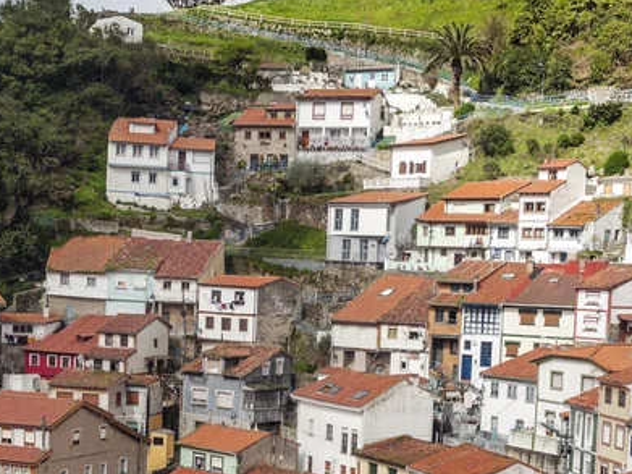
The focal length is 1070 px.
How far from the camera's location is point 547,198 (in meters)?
55.3

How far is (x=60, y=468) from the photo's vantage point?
44.6 metres

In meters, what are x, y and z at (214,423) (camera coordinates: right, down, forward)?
(-4.87, 8.90, 51.20)

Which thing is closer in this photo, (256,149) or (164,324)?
(164,324)

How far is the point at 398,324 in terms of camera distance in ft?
172

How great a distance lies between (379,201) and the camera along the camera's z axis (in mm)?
60763

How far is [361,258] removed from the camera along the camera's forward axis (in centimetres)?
6119

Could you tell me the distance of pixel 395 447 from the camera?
4301 centimetres

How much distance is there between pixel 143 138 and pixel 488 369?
3522cm

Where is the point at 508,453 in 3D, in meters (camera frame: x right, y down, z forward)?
(7.78, 8.77, 42.83)

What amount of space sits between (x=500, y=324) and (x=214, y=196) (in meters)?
29.2

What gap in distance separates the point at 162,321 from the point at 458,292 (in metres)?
16.1

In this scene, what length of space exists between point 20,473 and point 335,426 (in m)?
13.1

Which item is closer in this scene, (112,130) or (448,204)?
(448,204)

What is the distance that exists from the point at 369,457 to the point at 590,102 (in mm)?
34476

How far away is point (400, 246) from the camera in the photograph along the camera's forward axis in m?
61.0

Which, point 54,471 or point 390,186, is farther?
point 390,186

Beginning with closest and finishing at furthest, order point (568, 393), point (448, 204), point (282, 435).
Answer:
point (568, 393) < point (282, 435) < point (448, 204)

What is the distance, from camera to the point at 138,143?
238ft

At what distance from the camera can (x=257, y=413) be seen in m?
50.6

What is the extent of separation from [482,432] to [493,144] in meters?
26.2

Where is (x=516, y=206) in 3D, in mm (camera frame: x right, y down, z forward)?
(10987, -1685, 58098)

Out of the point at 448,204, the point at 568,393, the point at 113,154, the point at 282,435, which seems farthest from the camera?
the point at 113,154
